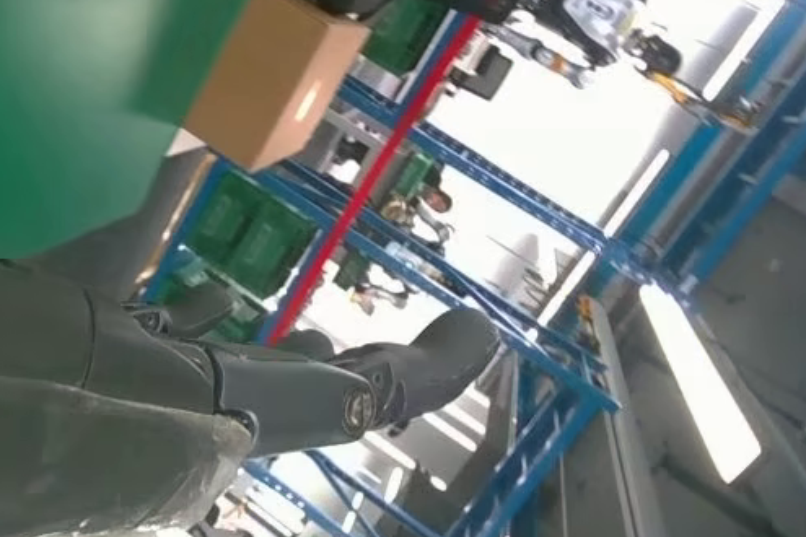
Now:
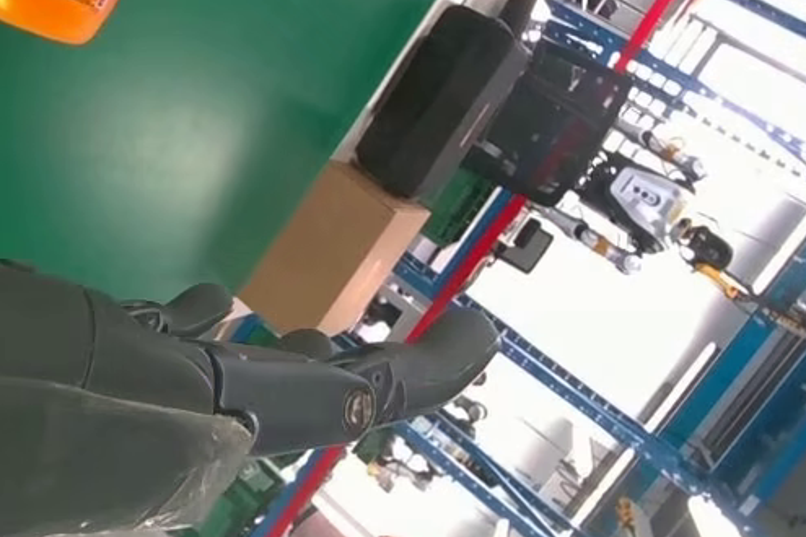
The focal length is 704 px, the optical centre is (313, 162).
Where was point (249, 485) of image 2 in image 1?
[236, 317]
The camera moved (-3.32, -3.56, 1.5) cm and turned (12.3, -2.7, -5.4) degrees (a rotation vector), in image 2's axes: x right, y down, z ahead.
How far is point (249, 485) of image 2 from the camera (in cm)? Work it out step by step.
In image 1: (236, 317)
Lens distortion: small
Without the rotation = (236, 317) rotated by (-12.3, 2.7, 5.4) degrees = (242, 477)
Shift in y = 477 - 485 = -8 px, too small to triangulate
Estimated depth ≈ 305.6 cm
